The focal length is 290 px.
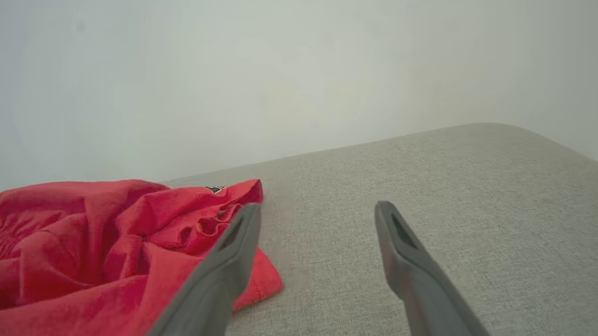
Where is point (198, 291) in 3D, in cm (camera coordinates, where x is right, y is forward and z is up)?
(-2.5, 7.2, -3.1)

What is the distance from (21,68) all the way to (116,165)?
0.222m

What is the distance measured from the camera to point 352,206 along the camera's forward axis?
0.926ft

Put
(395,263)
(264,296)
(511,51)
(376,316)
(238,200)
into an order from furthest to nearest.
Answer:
1. (511,51)
2. (238,200)
3. (264,296)
4. (376,316)
5. (395,263)

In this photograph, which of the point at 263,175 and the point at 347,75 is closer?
the point at 263,175

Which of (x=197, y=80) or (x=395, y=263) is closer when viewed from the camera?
(x=395, y=263)

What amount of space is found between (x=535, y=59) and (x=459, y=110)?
16.9 cm

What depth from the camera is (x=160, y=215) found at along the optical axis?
0.835 feet

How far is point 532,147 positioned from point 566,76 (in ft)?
1.196

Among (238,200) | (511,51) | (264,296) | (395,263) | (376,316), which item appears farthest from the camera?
(511,51)

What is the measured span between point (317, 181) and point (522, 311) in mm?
235

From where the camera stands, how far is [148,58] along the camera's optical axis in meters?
0.556

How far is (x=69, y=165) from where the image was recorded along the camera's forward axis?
2.078 ft

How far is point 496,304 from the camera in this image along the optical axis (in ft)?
0.531

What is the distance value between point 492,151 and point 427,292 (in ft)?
1.143

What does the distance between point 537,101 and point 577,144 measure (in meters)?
0.165

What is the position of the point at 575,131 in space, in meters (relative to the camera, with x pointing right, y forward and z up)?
(0.618, 0.582, 0.087)

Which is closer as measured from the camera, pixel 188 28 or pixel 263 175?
pixel 263 175

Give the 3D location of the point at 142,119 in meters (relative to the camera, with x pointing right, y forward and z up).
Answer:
(-0.300, 0.596, 0.091)

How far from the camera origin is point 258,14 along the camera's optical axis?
526 mm

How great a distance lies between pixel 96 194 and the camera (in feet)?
0.781

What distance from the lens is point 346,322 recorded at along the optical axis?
17.4cm

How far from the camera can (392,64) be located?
0.551 m
